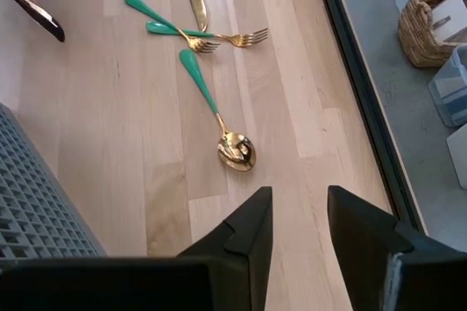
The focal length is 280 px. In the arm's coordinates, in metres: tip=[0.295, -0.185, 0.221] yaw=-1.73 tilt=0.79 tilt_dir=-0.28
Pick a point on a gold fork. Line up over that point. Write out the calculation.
Gold fork: pixel (242, 40)
Spot straight below the gripper: (256, 253)
Gap right in the image ≈ -0.029 m
Gap up in the image ≈ 0.292 m
Image right, in the arm's axes = (cos(yaw), sin(yaw)) = (cos(-1.73), sin(-1.73)) = (-0.159, -0.987)
Image up, in the arm's axes = (-sin(yaw), cos(yaw)) = (0.987, -0.159)
Move = gap right * image right + gap up * image up = -0.029 * (-0.159, -0.987) + 0.292 * (0.987, -0.159) = (0.293, -0.018) m
Goal = tip + move = (0.295, -0.185) + (0.293, -0.018) = (0.588, -0.203) m
Length of the move = sqrt(0.293^2 + (-0.018)^2) = 0.294 m
Lined up already (within 0.02 m)? 0.294 >= 0.02, so no
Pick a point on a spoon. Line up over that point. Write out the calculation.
Spoon: pixel (236, 149)
Spot straight below the gripper: (256, 253)
Gap right in the image ≈ -0.027 m
Gap up in the image ≈ 0.113 m
Image right, in the arm's axes = (cos(yaw), sin(yaw)) = (cos(-1.73), sin(-1.73)) = (-0.159, -0.987)
Image up, in the arm's axes = (-sin(yaw), cos(yaw)) = (0.987, -0.159)
Move = gap right * image right + gap up * image up = -0.027 * (-0.159, -0.987) + 0.113 * (0.987, -0.159) = (0.116, 0.009) m
Goal = tip + move = (0.295, -0.185) + (0.116, 0.009) = (0.411, -0.176) m
Length of the move = sqrt(0.116^2 + 0.009^2) = 0.116 m
Lined up already (within 0.02 m)? 0.116 >= 0.02, so no
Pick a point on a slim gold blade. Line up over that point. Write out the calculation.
Slim gold blade: pixel (200, 15)
Spot straight below the gripper: (256, 253)
Gap right in the image ≈ -0.093 m
Gap up in the image ≈ 0.332 m
Image right, in the arm's axes = (cos(yaw), sin(yaw)) = (cos(-1.73), sin(-1.73)) = (-0.159, -0.987)
Image up, in the arm's axes = (-sin(yaw), cos(yaw)) = (0.987, -0.159)
Move = gap right * image right + gap up * image up = -0.093 * (-0.159, -0.987) + 0.332 * (0.987, -0.159) = (0.342, 0.039) m
Goal = tip + move = (0.295, -0.185) + (0.342, 0.039) = (0.637, -0.146) m
Length of the move = sqrt(0.342^2 + 0.039^2) = 0.344 m
Lined up already (within 0.02 m)? 0.344 >= 0.02, so no
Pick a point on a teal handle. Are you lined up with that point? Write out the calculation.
Teal handle: pixel (188, 60)
Spot straight below the gripper: (256, 253)
Gap right in the image ≈ -0.100 m
Gap up in the image ≈ 0.248 m
Image right, in the arm's axes = (cos(yaw), sin(yaw)) = (cos(-1.73), sin(-1.73)) = (-0.159, -0.987)
Image up, in the arm's axes = (-sin(yaw), cos(yaw)) = (0.987, -0.159)
Move = gap right * image right + gap up * image up = -0.100 * (-0.159, -0.987) + 0.248 * (0.987, -0.159) = (0.261, 0.059) m
Goal = tip + move = (0.295, -0.185) + (0.261, 0.059) = (0.556, -0.126) m
Length of the move = sqrt(0.261^2 + 0.059^2) = 0.268 m
Lined up (within 0.02 m)? 0.268 >= 0.02, so no
